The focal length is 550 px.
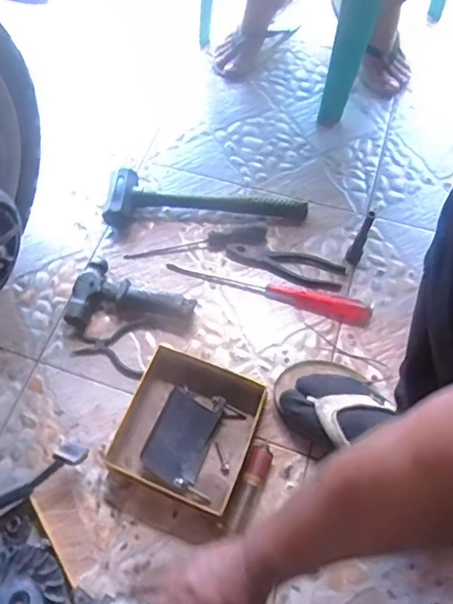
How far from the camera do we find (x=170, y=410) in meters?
0.74

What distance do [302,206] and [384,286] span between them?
193 mm

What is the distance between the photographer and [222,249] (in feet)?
2.92

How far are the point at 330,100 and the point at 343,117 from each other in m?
0.05

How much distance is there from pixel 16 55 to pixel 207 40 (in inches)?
22.06

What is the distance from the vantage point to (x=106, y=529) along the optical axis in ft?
2.32

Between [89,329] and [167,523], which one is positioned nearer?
[167,523]

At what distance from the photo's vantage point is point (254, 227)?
0.90m

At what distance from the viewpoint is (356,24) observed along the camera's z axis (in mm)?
949

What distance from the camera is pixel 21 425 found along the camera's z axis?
0.77m

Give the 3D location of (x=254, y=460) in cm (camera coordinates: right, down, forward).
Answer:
(3.4, 19.8, 72.1)

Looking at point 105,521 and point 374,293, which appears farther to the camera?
point 374,293

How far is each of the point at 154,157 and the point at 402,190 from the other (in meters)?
0.44

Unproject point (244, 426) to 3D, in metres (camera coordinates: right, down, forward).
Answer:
(0.023, 0.164, 0.754)

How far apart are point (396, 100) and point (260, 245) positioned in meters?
0.45

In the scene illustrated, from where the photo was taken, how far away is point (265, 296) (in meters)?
0.86

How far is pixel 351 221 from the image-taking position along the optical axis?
3.037ft

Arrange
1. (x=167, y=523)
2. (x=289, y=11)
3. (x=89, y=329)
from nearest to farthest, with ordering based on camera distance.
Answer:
(x=167, y=523) < (x=89, y=329) < (x=289, y=11)

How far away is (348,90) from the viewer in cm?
104.3

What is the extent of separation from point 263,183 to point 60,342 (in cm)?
44.1

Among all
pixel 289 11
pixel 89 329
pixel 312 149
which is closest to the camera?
pixel 89 329

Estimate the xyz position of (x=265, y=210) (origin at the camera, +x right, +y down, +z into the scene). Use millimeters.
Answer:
(67, -157, 935)

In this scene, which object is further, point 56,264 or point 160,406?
point 56,264
